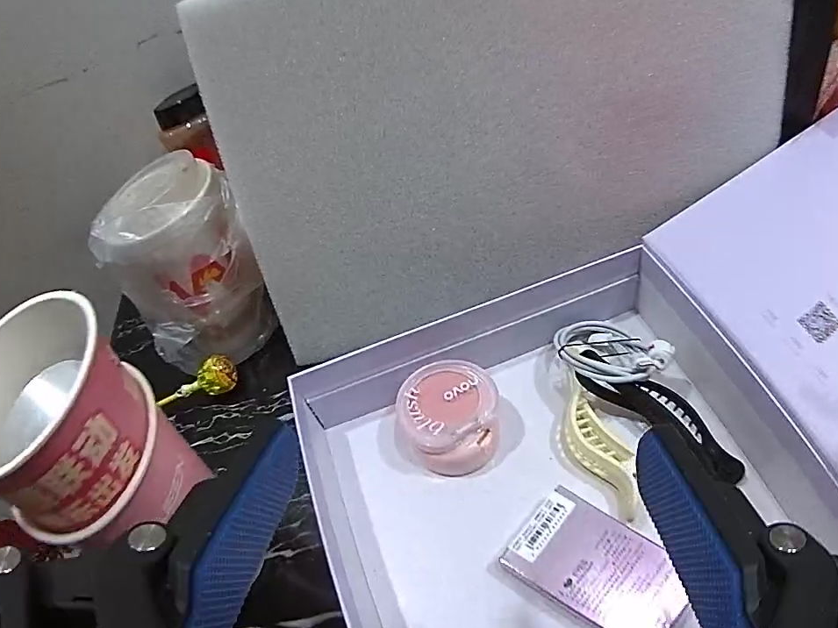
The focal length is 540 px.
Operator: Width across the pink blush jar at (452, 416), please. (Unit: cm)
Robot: I'd estimate 5.5 centimeters.
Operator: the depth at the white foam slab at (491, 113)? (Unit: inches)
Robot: 10.7 inches, roughly.
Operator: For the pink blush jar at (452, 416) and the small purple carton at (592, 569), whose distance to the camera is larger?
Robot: The pink blush jar lies farther out.
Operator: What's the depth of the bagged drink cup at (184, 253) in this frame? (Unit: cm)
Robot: Maybe 29.6 centimeters.
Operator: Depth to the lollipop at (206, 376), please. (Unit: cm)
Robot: The lollipop at (206, 376) sits about 33.3 centimeters away.
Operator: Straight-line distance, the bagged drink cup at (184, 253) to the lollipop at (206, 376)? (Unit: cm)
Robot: Around 8.9 centimeters.
